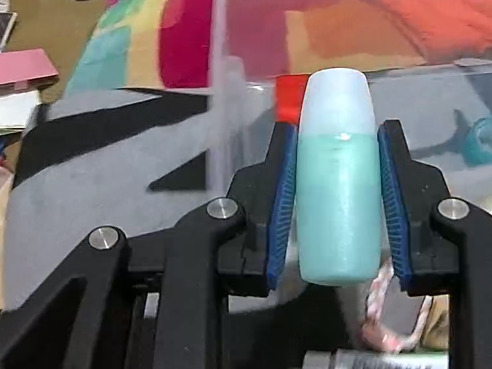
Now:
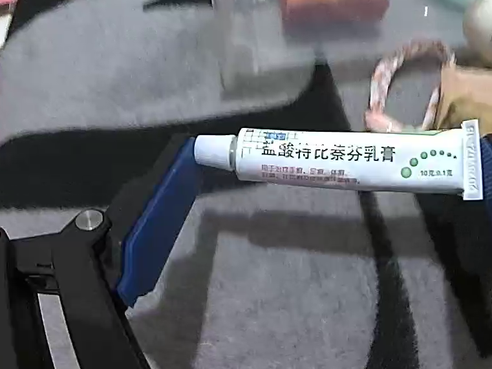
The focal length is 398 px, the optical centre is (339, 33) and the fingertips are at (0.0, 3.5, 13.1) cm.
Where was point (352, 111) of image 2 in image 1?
[347, 308]
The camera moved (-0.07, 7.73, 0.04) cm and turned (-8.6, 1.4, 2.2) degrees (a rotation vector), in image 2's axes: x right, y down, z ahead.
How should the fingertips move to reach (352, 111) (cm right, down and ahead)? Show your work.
In image 1: (347, 308)
Lens distortion: too large to triangulate
Depth ~ 18.5 cm
Right of the camera = (x - centre x) * depth / focal length = (352 - 339) * 18.5 / 398 = 0.6 cm
Down from the camera = (y - centre y) * depth / focal length = (111 - 33) * 18.5 / 398 = 3.6 cm
Offset = (right, down, depth) - fingertips = (0.6, 3.6, 18.5) - (0.0, 3.5, 13.1) = (0.6, 0.1, 5.4) cm
Would closing now pinch that exact spot? no
